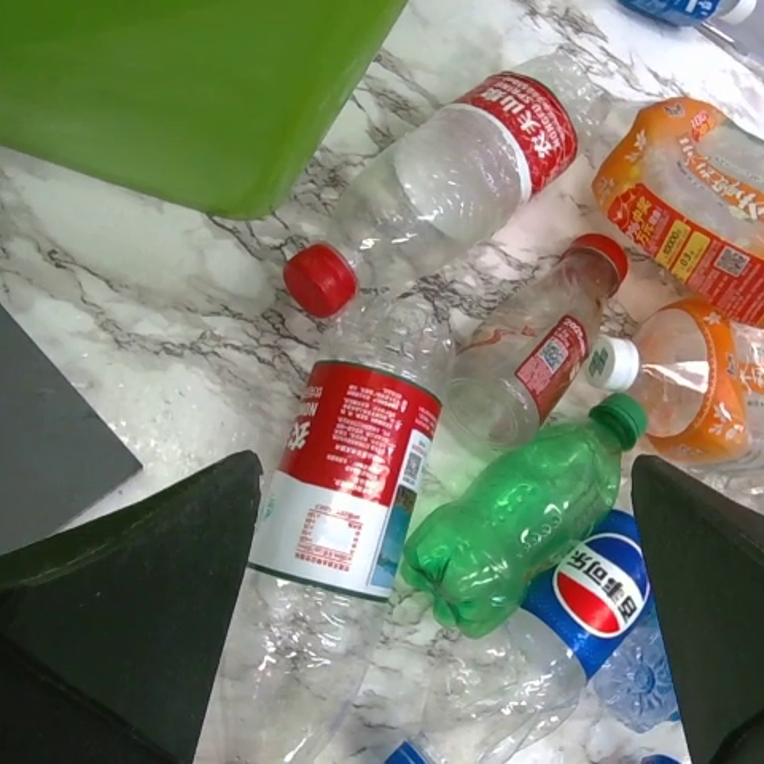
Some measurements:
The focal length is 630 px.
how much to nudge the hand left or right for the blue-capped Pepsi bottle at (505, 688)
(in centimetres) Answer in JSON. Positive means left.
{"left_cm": -2.2}
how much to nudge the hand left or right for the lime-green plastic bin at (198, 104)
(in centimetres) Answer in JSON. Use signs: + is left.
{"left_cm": 8.9}
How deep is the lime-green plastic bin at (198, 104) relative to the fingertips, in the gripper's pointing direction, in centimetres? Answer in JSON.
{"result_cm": 13.4}
